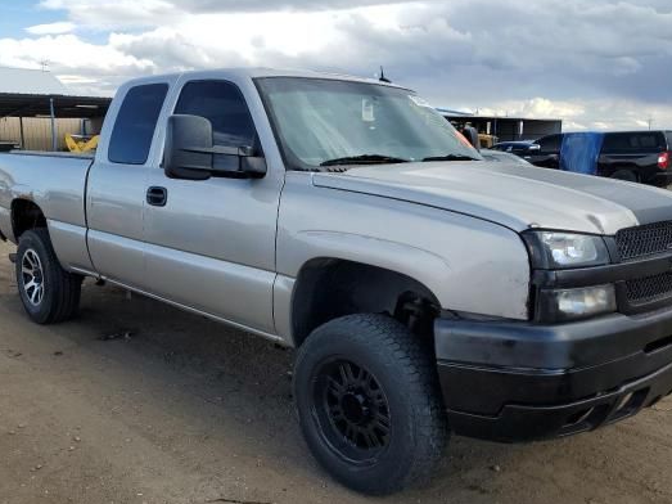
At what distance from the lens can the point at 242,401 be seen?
4.34m

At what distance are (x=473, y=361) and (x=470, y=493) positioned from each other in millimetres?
913

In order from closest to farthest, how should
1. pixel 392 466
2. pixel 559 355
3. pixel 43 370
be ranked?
pixel 559 355, pixel 392 466, pixel 43 370

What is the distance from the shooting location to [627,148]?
19271mm

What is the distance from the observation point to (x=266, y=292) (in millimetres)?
3588

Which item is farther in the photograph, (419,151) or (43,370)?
(43,370)

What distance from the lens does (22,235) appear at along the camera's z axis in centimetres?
606

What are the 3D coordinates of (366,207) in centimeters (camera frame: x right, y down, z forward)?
(13, -19, 311)

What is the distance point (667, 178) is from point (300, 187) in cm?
1798

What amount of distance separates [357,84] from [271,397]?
79.1 inches

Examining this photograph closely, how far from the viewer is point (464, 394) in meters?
2.75

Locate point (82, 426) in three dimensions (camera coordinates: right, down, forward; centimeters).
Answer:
(-141, 97, 392)

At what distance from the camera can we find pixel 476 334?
8.83ft

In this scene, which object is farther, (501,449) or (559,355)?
(501,449)

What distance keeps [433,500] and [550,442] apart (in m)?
0.88

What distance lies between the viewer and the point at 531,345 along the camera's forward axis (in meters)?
2.57

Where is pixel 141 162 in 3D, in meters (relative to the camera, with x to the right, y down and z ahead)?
(-1.24, -0.57, 4.55)

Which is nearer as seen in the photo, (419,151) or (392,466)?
(392,466)

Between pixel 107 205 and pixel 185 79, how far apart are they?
1016 millimetres

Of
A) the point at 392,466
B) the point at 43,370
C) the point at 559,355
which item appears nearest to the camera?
the point at 559,355

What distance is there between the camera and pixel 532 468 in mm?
3497

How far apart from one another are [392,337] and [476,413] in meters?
0.48

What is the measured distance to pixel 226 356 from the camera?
517 centimetres
